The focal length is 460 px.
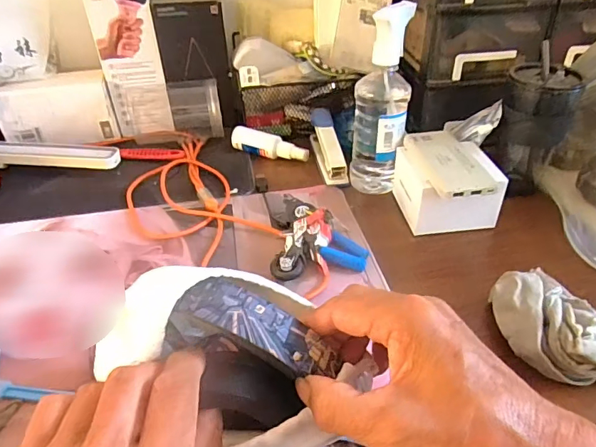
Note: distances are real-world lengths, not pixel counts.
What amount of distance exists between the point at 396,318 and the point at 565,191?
1.535 ft

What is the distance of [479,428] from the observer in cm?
19.0

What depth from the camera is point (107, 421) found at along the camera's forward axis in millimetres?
202

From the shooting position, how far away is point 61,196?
0.63m

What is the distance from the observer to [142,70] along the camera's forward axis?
2.416ft

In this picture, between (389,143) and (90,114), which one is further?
(90,114)

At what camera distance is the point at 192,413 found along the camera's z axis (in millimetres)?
211

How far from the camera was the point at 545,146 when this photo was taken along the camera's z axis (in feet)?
1.92

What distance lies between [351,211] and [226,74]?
1.124ft

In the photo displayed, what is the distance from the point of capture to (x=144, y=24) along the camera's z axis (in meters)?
0.70

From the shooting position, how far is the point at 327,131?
26.98 inches

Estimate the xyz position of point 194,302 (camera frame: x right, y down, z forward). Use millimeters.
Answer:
(-54, 42, 243)

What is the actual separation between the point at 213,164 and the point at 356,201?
228 mm

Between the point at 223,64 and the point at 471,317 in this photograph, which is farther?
the point at 223,64

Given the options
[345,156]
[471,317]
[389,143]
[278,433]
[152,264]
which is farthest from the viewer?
[345,156]

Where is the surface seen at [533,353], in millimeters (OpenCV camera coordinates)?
(199, 110, 370)

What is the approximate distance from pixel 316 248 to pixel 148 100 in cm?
42.5

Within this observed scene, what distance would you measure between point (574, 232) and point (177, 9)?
24.53 inches

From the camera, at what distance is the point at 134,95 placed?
74.2 centimetres

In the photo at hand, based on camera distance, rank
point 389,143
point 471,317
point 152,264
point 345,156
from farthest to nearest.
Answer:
point 345,156 → point 389,143 → point 152,264 → point 471,317

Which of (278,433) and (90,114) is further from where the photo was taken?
(90,114)

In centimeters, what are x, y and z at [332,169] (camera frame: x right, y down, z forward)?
(4.9, -7.3, 63.4)

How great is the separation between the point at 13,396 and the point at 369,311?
323 millimetres
